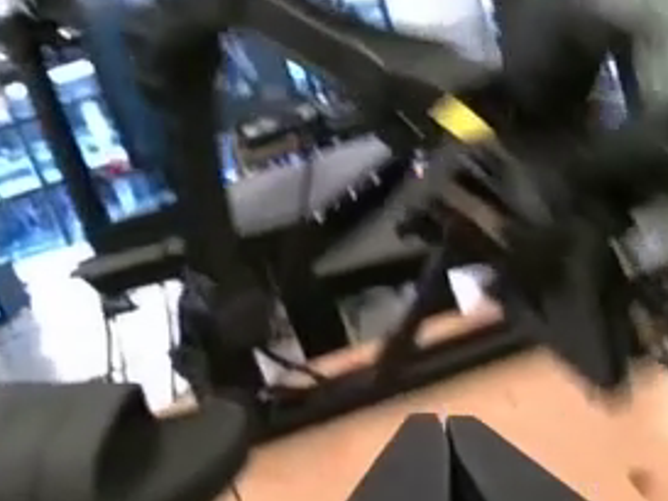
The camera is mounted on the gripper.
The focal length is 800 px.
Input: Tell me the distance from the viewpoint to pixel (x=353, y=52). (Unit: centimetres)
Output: 52.6 cm
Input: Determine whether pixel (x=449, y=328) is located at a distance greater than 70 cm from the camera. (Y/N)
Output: Y
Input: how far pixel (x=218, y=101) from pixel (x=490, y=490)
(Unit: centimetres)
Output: 60.4 cm
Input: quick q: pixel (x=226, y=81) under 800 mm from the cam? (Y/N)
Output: Y
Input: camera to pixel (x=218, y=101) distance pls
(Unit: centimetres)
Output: 65.5 cm
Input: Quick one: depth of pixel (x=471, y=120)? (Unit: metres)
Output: 0.459 m
